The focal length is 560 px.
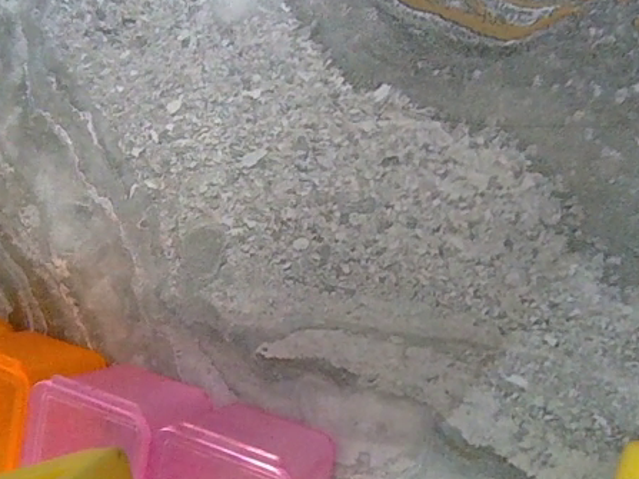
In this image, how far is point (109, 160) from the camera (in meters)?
0.132

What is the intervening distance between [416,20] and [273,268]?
55 millimetres

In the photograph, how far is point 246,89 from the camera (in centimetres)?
11.7

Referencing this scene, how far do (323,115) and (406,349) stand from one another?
48mm

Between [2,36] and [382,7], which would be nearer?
[382,7]

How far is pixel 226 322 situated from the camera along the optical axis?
0.119m

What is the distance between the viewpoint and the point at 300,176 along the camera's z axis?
0.112 metres

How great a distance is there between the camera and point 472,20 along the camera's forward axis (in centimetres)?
9.8

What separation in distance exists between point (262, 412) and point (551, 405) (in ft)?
0.185

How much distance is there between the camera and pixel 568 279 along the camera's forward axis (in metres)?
0.091

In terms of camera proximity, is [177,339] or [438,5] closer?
[438,5]

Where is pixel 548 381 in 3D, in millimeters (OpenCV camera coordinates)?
(40, 25, 93)

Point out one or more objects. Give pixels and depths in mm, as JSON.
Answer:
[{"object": "marble table", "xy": [385, 173], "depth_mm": 105}]

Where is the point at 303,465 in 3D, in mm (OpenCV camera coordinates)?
(-3, 39, 97)

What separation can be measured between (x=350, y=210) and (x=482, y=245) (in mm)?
26

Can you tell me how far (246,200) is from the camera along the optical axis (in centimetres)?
11.7

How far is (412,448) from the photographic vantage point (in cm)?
10.3

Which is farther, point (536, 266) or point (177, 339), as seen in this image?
point (177, 339)
